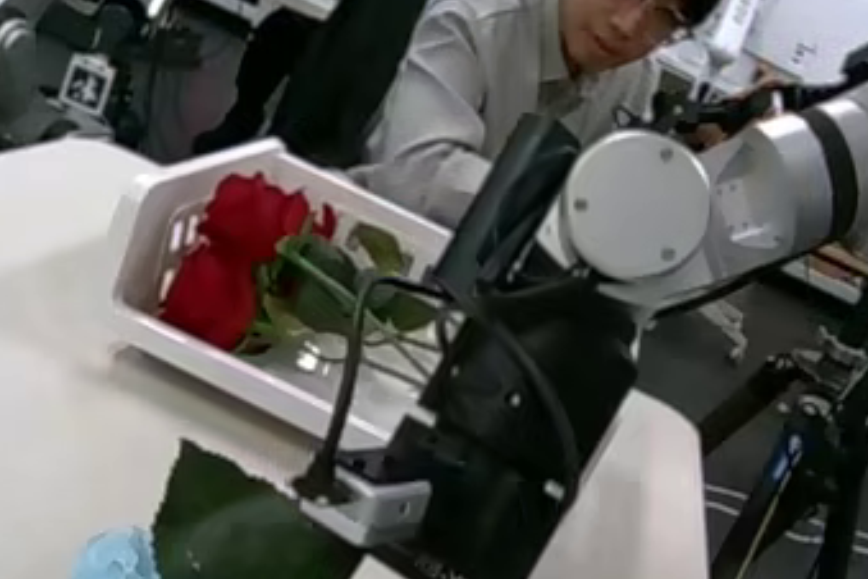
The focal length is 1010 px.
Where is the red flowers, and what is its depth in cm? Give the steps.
Position in the image: (234, 262)
Opposite edges: (209, 342), (284, 193)
Apparent size = √((284 − 209)² + (342 − 193)²) = 167 px
Physical size ≈ 12.1 cm
Depth = focal length × physical size / apparent size = 1010 × 12.1 / 167 = 73.2 cm
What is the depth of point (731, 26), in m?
2.31
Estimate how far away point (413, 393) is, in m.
0.81
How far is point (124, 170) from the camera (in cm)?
103.5
